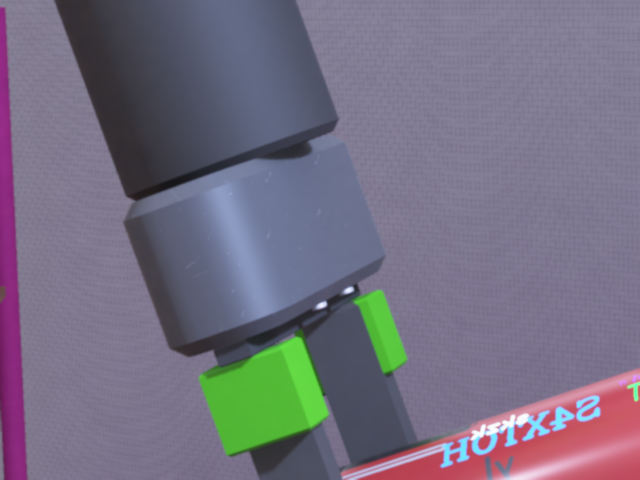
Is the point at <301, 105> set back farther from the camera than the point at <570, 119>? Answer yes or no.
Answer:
no
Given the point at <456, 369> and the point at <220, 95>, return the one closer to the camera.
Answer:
the point at <220, 95>
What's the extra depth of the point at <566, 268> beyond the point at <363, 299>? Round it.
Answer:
approximately 3.6 metres
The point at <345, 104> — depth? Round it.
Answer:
approximately 4.9 metres
